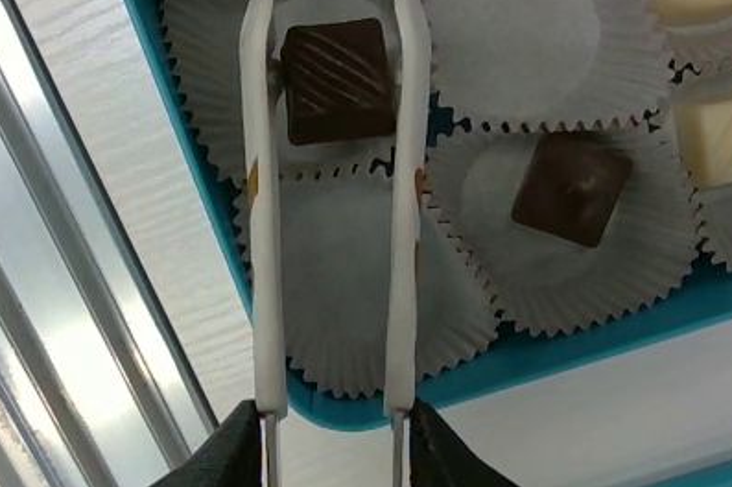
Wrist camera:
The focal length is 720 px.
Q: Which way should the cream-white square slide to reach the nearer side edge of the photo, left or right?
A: Right.
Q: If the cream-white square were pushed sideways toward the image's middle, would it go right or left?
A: Left.
